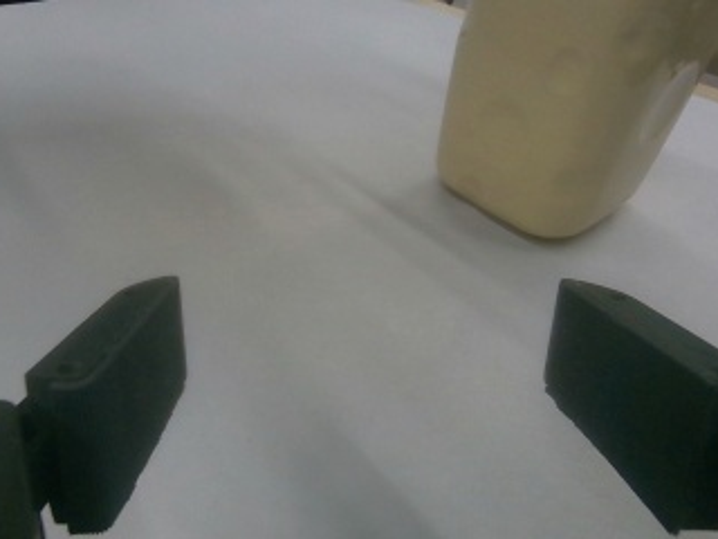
### Tell me the distance from the camera to the point at <93, 66>.
The camera is 35.0 cm from the point at <93, 66>.

### How far does the camera sit from the point at <427, 344>?
About 19.2 cm from the camera.

### From the camera's point of view, which is nearer: the point at <434, 108> or the point at <611, 212>?
That's the point at <611, 212>.

### The point at <371, 30> vs the point at <216, 342>, which is nearer the lens?
It looks like the point at <216, 342> is nearer.

### What's the length of the vector from the point at <427, 344> to the point at <216, 342>?
Somewhere around 8.1 cm.

### Between the point at <611, 212> and the point at <371, 30>, how far is it?
That's roughly 29.1 cm.

### What distance separates the point at <93, 66> from the point at <479, 284>?
Looks like 32.6 cm.

